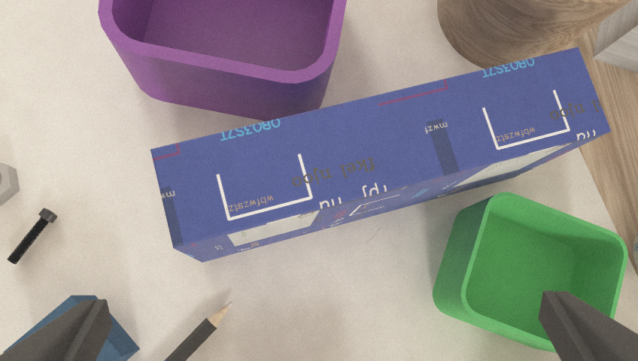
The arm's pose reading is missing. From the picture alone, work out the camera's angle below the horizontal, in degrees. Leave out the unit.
77
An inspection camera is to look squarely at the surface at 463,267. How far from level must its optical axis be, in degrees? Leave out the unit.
0
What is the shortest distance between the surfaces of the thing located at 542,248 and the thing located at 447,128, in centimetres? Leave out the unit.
0.8
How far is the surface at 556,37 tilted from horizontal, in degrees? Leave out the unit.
86
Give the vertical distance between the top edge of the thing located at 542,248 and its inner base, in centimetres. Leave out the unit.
4.0
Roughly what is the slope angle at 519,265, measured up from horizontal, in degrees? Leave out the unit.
0
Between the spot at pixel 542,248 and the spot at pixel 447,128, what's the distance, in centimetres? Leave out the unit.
11.9
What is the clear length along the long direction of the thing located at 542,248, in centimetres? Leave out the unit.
6.4
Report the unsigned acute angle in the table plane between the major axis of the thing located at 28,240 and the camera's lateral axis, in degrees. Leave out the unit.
57
